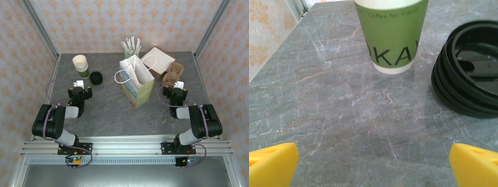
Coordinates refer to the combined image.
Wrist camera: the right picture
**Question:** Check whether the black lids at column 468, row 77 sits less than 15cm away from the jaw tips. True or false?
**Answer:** true

